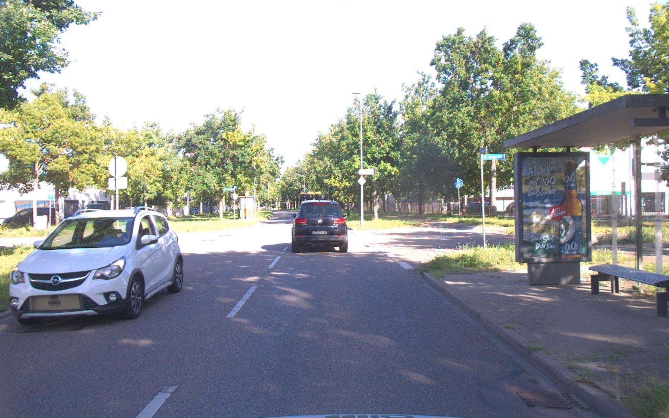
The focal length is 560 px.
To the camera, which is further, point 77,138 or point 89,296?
point 77,138

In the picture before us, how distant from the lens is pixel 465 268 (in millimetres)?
12651

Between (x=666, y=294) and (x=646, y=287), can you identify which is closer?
(x=666, y=294)

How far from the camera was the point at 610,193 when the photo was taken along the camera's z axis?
9.83 meters

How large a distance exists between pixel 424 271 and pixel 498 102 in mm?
26672

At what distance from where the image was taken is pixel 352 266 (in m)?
14.3

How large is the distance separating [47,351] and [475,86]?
36.7 metres

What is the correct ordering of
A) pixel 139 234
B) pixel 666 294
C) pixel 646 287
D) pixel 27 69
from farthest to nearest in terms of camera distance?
pixel 27 69 > pixel 139 234 > pixel 646 287 > pixel 666 294

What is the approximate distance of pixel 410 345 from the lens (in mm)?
6458

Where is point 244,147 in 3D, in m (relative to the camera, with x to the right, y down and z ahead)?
(-8.10, -4.73, 47.73)

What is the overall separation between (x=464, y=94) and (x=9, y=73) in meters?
31.1

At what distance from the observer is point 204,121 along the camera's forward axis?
49691mm

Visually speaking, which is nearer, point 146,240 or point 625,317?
point 625,317

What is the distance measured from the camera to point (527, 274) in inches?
458

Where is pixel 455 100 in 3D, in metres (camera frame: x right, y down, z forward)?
(8.15, -7.05, 39.54)

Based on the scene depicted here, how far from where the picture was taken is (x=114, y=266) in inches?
317

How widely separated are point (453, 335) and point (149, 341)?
3670 millimetres

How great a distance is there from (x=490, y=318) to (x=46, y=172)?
42107mm

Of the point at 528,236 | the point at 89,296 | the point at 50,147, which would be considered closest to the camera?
the point at 89,296

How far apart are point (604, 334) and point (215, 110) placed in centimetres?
4766

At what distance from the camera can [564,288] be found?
31.1 feet

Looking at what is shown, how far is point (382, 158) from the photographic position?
4551 centimetres

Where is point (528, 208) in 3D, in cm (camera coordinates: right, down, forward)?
(334, 5, 998)
